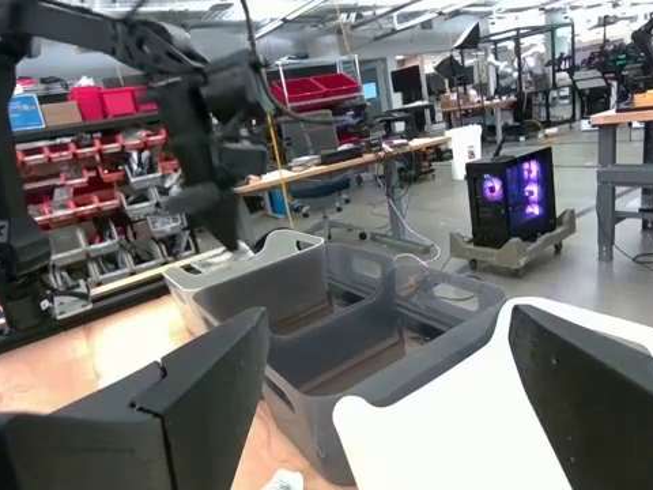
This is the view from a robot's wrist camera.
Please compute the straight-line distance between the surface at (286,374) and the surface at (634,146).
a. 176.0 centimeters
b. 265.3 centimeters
b
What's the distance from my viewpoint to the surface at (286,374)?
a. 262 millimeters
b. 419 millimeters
b
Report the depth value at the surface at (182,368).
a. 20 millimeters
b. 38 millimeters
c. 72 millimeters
c
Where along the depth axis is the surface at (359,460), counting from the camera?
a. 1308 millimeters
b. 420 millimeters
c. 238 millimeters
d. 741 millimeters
c
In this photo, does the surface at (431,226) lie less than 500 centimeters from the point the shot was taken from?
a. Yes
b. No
a
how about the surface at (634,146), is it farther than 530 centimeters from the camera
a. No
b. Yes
a
